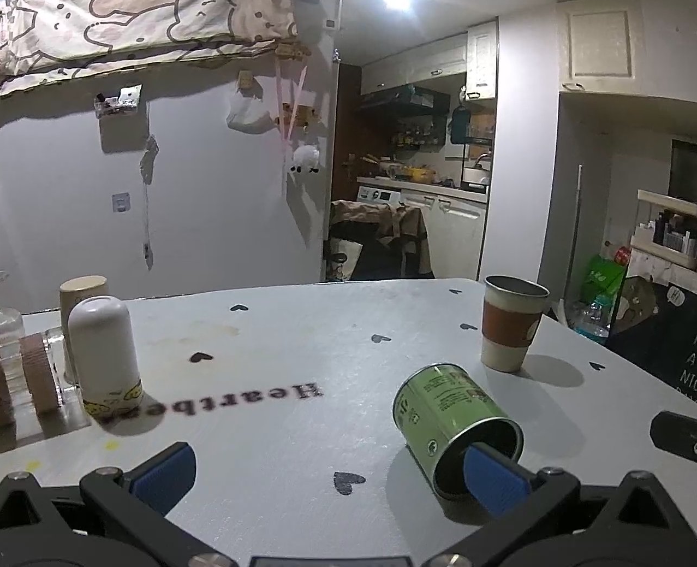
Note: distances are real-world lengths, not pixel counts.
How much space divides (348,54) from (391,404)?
3.357 m

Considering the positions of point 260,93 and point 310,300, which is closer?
point 310,300

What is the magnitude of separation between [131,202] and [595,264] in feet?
6.880

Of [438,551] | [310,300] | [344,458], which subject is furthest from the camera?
[310,300]

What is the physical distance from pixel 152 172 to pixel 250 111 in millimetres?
350

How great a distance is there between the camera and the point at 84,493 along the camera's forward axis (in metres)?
0.070

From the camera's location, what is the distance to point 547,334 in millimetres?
611

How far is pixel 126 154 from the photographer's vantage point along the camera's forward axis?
1.050 m

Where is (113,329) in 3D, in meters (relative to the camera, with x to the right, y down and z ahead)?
(-0.205, 0.033, 0.312)

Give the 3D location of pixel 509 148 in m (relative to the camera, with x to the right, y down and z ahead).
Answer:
(0.824, -0.718, 1.910)

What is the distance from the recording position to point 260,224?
1.285m

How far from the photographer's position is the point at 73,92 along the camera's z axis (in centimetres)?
91.2

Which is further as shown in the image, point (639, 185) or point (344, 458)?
point (639, 185)

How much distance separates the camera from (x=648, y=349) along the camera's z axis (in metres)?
1.331

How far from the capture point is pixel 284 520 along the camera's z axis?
23.1 centimetres

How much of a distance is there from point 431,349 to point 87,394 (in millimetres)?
408

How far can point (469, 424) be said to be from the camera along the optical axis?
241 mm
